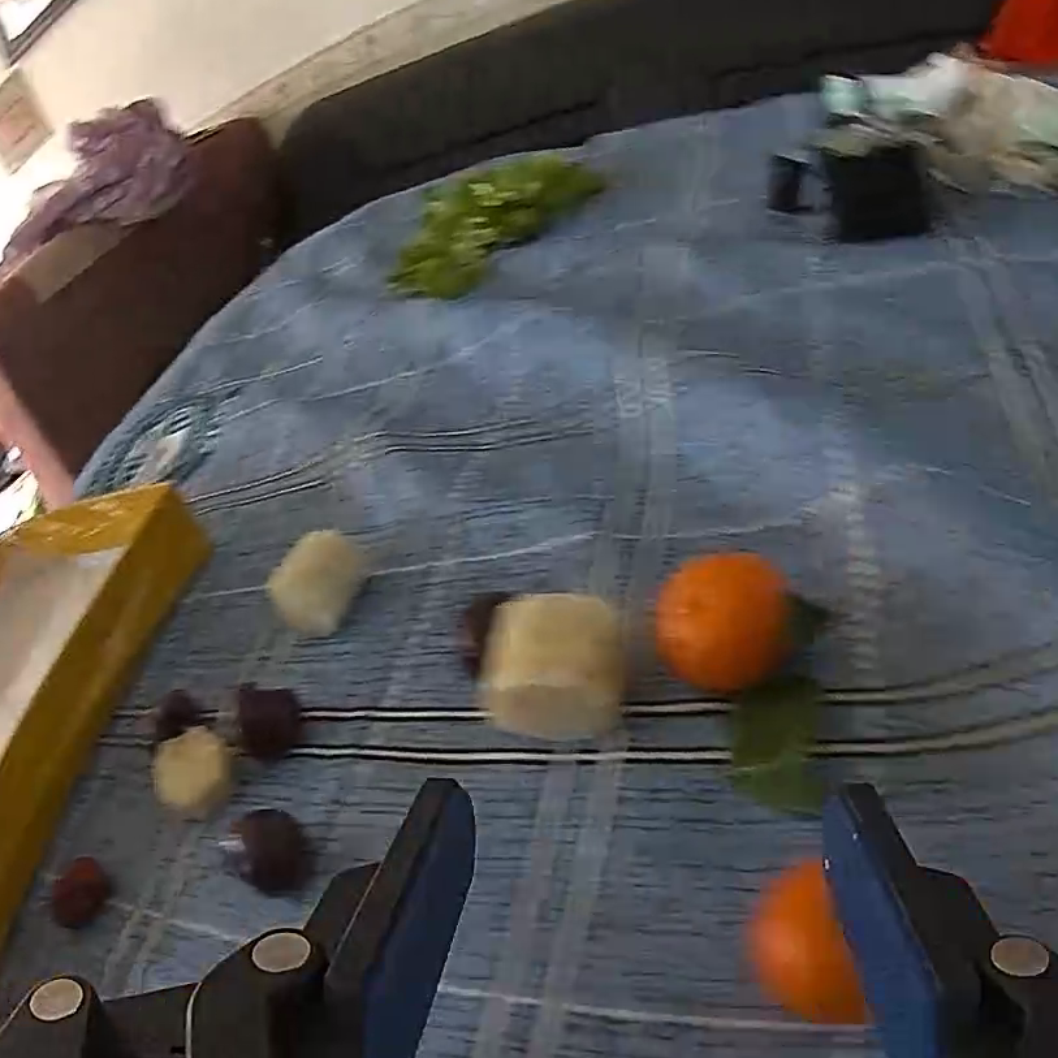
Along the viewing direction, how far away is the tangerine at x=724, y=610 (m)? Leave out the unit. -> 0.203
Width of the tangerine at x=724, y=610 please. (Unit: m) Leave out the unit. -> 0.037
